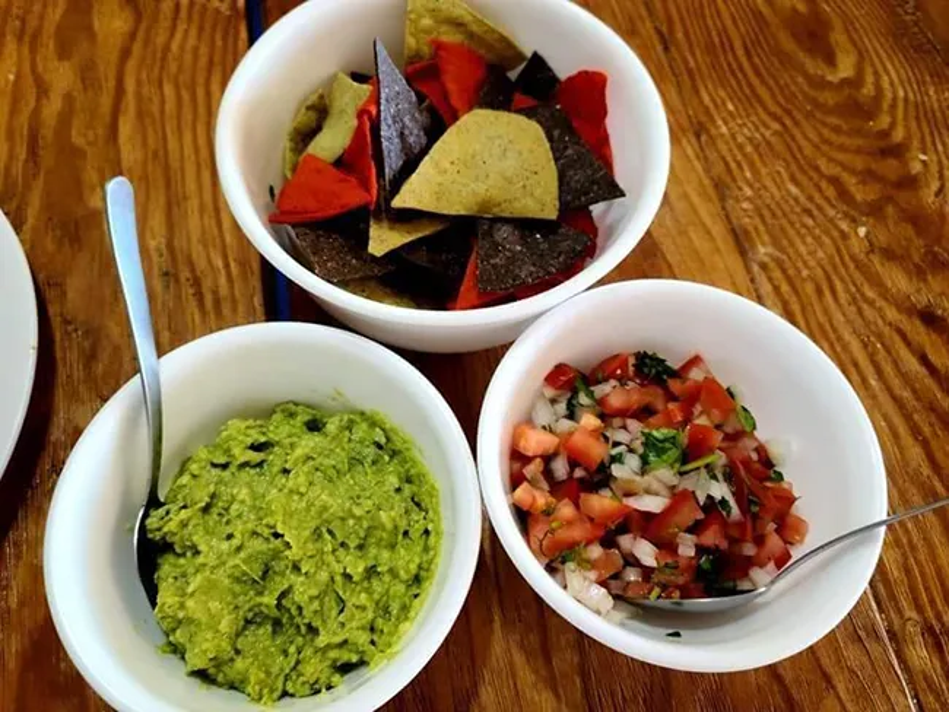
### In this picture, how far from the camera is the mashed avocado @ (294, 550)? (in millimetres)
Approximately 486 millimetres

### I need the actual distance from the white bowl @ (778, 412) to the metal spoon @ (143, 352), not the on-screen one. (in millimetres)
Approximately 218 millimetres

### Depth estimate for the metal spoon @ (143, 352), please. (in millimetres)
Approximately 493 millimetres

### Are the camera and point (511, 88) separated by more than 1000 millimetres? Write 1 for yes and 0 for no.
0

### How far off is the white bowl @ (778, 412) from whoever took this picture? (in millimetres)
Approximately 546 millimetres

